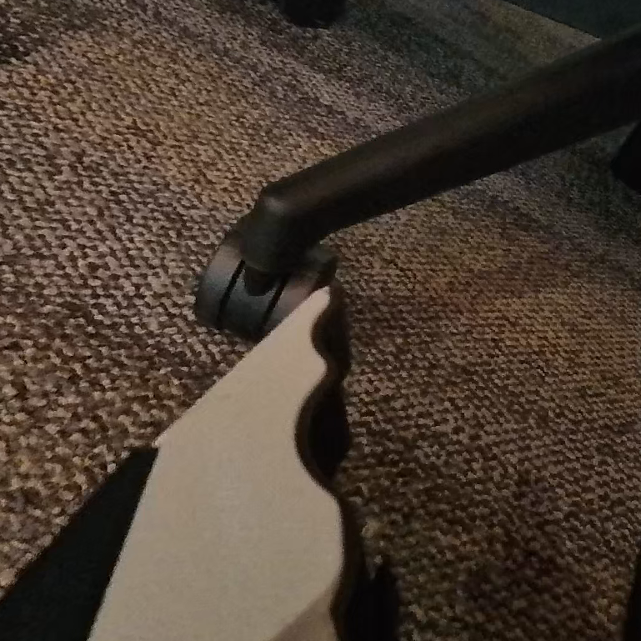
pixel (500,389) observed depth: 0.387 meters
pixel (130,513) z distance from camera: 0.089 meters
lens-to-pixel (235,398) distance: 0.107 meters
